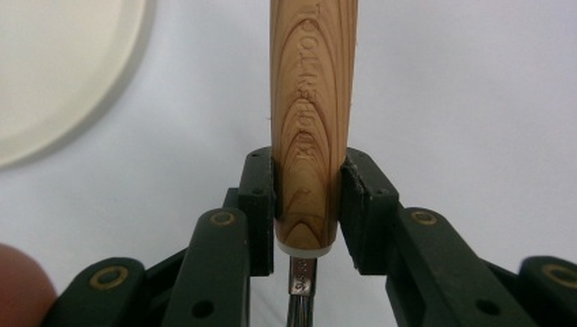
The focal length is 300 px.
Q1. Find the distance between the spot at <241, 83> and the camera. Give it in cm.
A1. Around 17 cm.

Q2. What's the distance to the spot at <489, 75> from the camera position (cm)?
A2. Around 18 cm.

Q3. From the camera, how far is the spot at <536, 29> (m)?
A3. Around 0.18 m.

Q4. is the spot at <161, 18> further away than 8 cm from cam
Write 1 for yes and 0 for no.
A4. 1

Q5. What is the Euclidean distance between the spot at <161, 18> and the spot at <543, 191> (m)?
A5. Around 0.25 m.

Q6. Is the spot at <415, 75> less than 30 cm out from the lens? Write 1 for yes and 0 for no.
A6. 1

